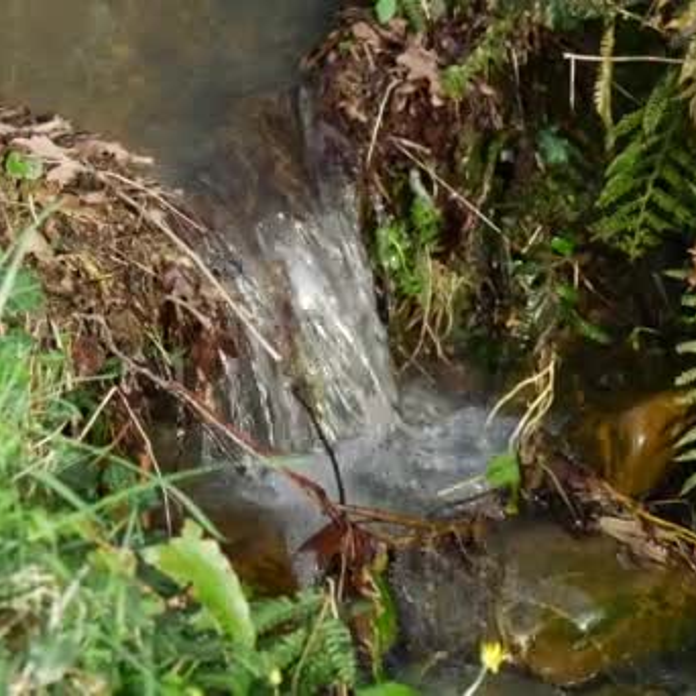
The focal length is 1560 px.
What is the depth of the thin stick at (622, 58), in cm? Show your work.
Edges: (562, 56), (683, 60)
Physical size ≈ 35.2 cm
Apparent size = √((683 - 562)² + (60 - 56)²) = 121 px
Distance from the camera = focal length · physical size / apparent size = 1560 · 35.2 / 121 = 453.8 cm
